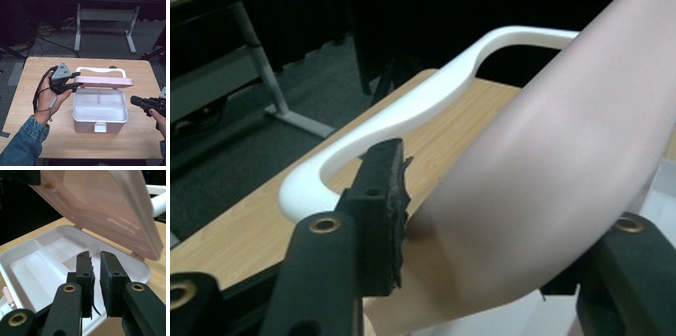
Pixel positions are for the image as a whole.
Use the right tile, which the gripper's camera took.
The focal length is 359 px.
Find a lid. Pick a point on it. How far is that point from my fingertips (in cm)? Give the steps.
Where the fingertips would meet: pixel (447, 162), depth: about 10.8 cm
Lid: pixel (545, 144), depth: about 7.1 cm
Forward = object depth - fingertip depth = 7.1 - 10.8 = -3.7 cm
Right of the fingertips: about 1.8 cm
Down from the fingertips: about -0.2 cm
Distance = sqrt(forward^2 + right^2 + down^2) = sqrt((-3.7)^2 + 1.8^2 + (-0.2)^2) = 4.1 cm
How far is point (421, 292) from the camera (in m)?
0.094
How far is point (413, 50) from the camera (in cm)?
151.8
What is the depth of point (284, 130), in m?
1.771
